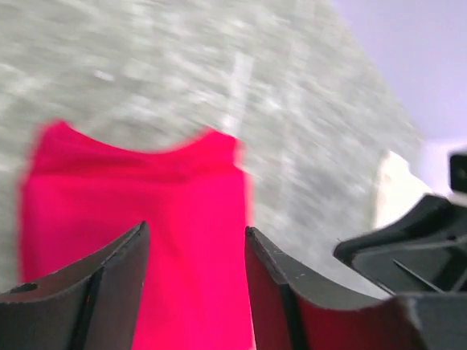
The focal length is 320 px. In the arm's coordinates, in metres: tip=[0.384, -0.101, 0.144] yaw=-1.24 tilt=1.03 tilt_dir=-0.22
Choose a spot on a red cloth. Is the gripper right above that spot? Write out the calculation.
Red cloth: at (89, 189)
Where the gripper would land: (100, 210)
Error right in the picture ≈ -0.007 m
Error up in the picture ≈ 0.016 m
Picture right, in the arm's axes = (cos(yaw), sin(yaw)) = (cos(-1.24), sin(-1.24)) = (0.325, -0.946)
Picture up, in the arm's axes = (-sin(yaw), cos(yaw)) = (0.946, 0.325)
Move = error right · picture right + error up · picture up = -0.007 · (0.325, -0.946) + 0.016 · (0.946, 0.325) = (0.013, 0.012) m
New position = tip + move = (0.384, -0.101) + (0.013, 0.012) = (0.397, -0.089) m
Distance to move = √(0.013² + 0.012²) = 0.018 m
Lined up (within 0.02 m)? 0.018 < 0.02, so yes
